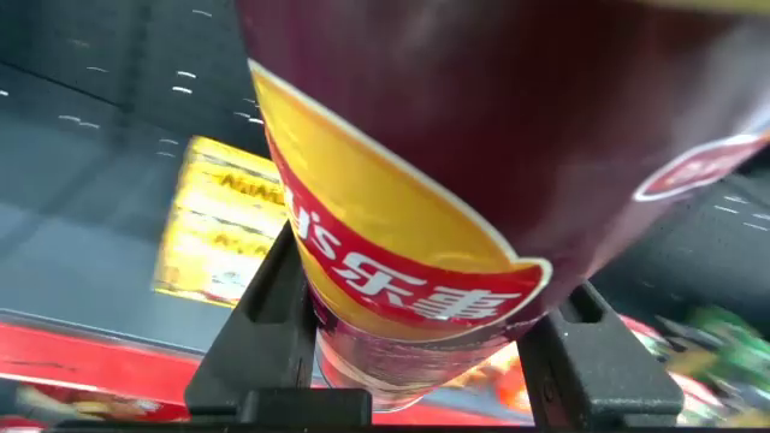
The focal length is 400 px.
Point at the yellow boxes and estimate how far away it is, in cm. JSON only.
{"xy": [223, 229], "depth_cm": 33.8}
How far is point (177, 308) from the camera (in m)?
0.360
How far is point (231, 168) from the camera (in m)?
0.416
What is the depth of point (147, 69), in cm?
45.9
